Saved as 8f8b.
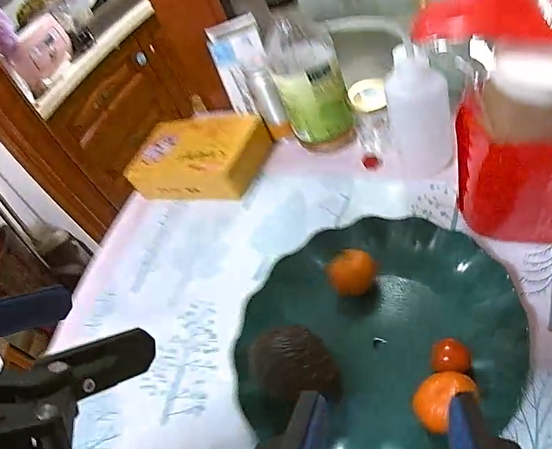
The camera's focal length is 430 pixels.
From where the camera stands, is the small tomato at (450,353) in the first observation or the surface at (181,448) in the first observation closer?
The small tomato at (450,353) in the first observation
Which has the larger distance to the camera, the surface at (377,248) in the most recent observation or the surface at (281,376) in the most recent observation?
The surface at (377,248) in the most recent observation
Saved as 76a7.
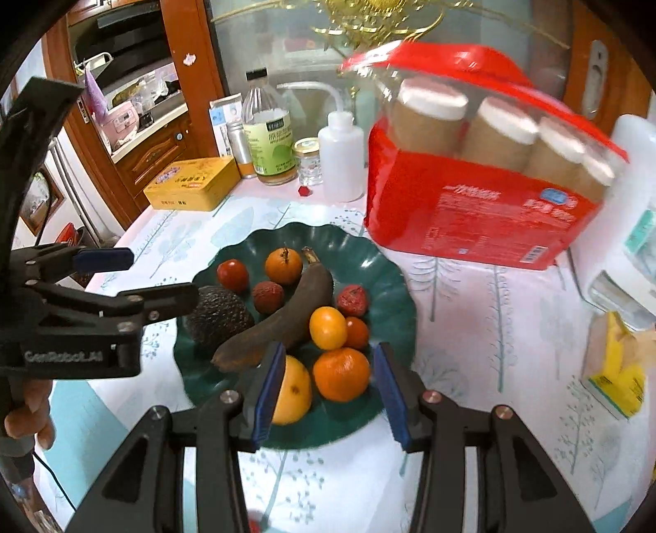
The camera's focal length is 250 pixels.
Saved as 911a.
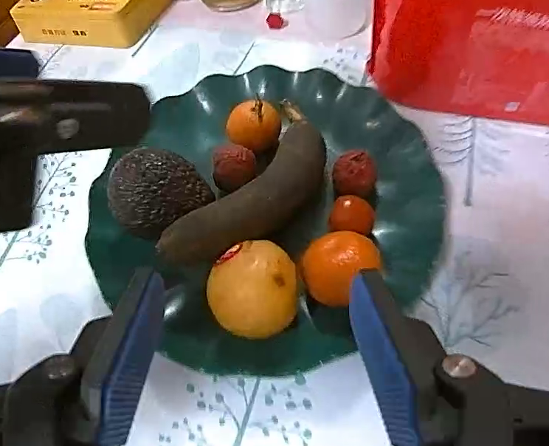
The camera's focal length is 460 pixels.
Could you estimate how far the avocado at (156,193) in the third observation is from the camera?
0.259m
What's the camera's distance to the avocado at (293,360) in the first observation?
0.292m
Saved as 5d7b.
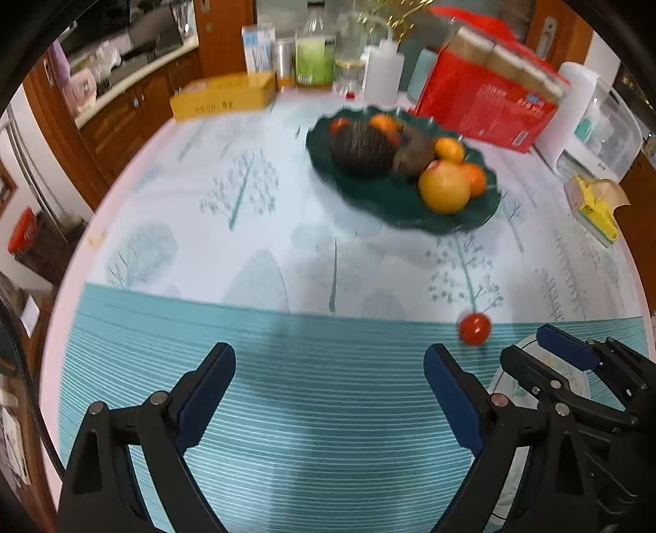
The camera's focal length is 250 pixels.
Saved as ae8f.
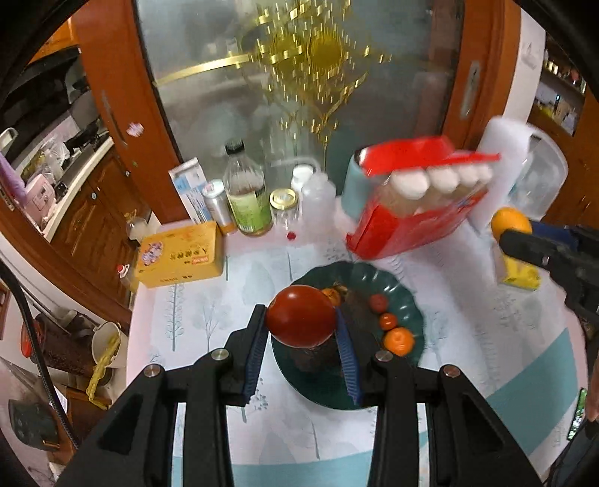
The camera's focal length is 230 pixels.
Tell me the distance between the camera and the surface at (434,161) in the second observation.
0.171m
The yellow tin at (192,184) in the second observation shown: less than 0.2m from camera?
No
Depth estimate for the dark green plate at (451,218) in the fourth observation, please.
0.221m
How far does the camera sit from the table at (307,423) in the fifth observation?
0.265m
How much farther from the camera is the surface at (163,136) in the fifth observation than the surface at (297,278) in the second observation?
0.076m
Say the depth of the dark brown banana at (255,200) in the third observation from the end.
0.261m
